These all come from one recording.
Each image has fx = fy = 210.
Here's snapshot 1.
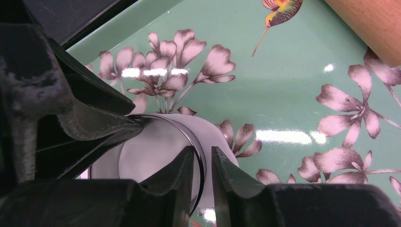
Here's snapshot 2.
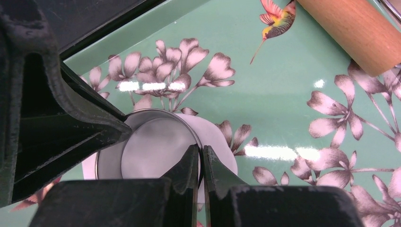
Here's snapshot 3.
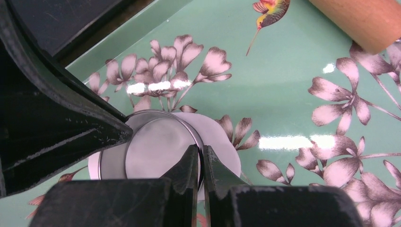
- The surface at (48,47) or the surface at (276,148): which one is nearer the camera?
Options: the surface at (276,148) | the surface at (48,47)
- the surface at (276,148)
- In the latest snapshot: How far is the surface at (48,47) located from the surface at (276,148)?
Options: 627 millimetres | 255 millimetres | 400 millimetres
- 255 millimetres
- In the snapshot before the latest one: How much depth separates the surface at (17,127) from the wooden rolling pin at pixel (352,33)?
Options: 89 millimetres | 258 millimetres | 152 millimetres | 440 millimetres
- 89 millimetres
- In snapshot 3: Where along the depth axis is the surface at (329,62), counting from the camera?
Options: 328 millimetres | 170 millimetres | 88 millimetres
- 170 millimetres
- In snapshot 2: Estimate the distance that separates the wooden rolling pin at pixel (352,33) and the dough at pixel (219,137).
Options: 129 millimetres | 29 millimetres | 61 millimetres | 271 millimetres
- 129 millimetres
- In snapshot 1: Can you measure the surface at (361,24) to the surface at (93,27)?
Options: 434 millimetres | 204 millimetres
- 204 millimetres
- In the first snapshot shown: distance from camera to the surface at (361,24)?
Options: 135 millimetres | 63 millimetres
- 135 millimetres
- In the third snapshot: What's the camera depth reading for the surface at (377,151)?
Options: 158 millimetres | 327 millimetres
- 158 millimetres
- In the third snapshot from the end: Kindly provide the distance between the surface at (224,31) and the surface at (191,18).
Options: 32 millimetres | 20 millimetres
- 32 millimetres
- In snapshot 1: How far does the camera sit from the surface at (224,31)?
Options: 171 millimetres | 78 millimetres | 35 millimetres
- 171 millimetres
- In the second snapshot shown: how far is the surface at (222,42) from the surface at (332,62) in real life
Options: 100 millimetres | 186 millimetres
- 100 millimetres
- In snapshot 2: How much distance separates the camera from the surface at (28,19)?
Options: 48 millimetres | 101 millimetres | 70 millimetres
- 48 millimetres
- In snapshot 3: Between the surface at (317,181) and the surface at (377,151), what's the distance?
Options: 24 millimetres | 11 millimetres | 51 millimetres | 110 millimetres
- 51 millimetres
